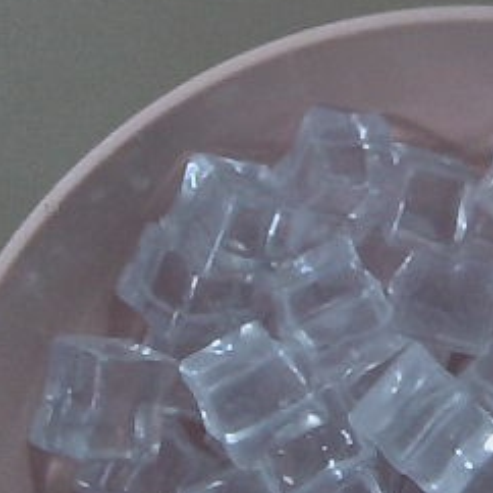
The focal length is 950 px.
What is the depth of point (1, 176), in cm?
29.8
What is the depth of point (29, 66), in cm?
30.8
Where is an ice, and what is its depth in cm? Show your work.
Location: (106, 392)
Opposite edges: (90, 458), (119, 342)
Size in the image = √((119 - 90)² + (458 - 342)²) = 120 px
Real size ≈ 2.5 cm
Distance from the camera = focal length × real size / size in the image = 950 × 2.5 / 120 = 19.8 cm
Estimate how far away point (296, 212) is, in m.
0.205
